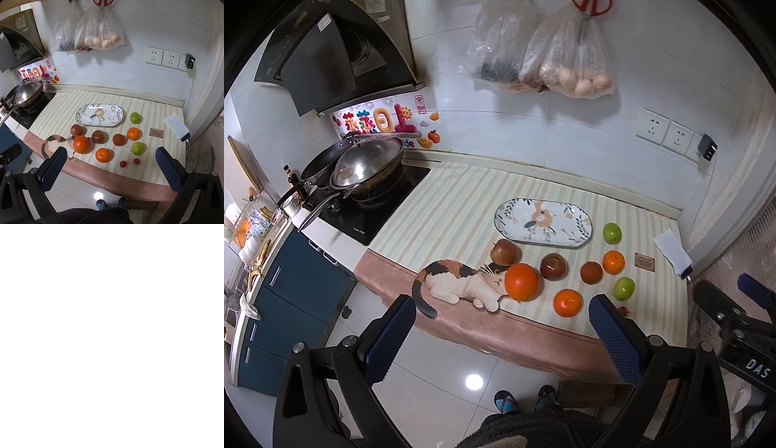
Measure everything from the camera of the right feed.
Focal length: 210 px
Looking through the camera, the oval patterned plate at pixel [543, 222] is about 0.606 meters away.
The point at [539, 227] is at a depth of 0.597 meters.
The scene depth at the point at [329, 263] is 1.056 meters.
Of the point at [634, 239] and the point at [561, 321], the lower depth value goes to the point at [561, 321].
In camera coordinates, the point at [443, 281] has a depth of 0.514 meters.
The distance separating the point at [457, 306] and the oval patterned plate at pixel [543, 222] is roughly 0.332 meters.
